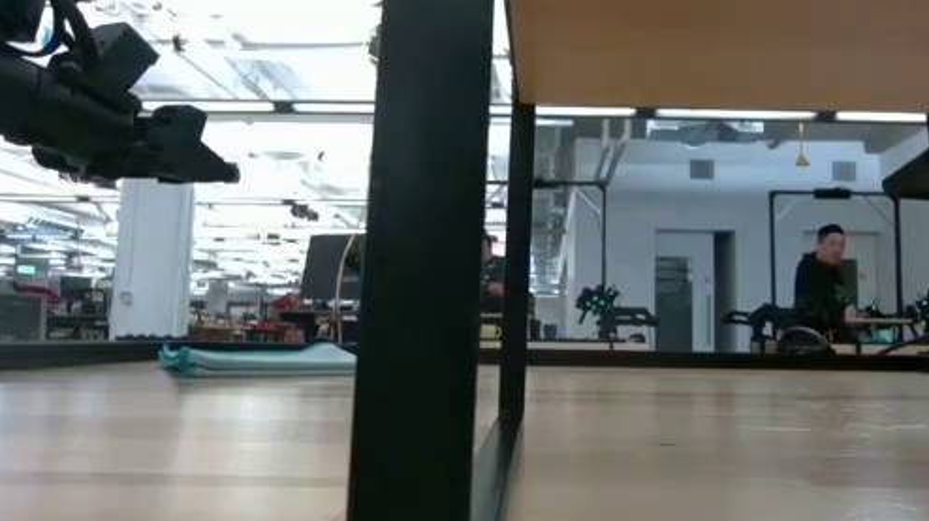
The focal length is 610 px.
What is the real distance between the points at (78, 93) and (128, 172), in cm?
10.8
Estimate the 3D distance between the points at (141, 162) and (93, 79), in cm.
7.3
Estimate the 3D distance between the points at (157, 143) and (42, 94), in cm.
7.7
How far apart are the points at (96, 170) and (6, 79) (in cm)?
13.0
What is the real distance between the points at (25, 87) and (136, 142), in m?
0.07
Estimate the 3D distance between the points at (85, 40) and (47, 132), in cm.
10.1
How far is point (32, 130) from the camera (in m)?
0.44
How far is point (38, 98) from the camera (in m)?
0.43
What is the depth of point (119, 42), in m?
0.47
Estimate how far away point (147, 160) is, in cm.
45.4
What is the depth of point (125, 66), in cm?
48.1
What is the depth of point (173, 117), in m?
0.46
